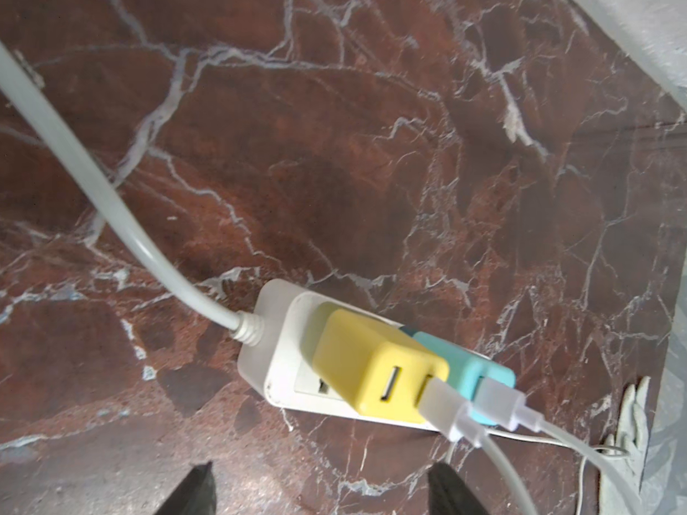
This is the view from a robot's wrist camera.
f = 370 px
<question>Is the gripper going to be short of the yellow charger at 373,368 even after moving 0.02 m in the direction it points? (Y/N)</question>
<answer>Y</answer>
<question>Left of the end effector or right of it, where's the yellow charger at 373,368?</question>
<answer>right</answer>
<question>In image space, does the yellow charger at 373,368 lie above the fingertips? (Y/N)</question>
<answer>Y</answer>
